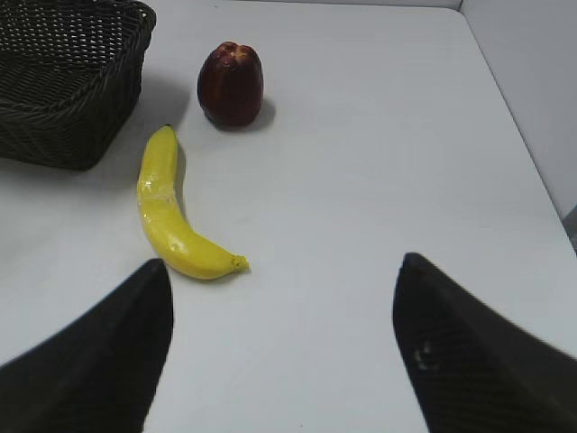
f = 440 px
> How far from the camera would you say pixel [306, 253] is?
About 405 mm.
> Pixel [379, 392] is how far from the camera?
About 331 mm.
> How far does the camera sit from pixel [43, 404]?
About 61 mm.
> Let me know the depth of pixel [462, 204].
About 447 mm.
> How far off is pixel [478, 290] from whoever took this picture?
About 387 mm.
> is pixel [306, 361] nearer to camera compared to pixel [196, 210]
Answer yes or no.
Yes.
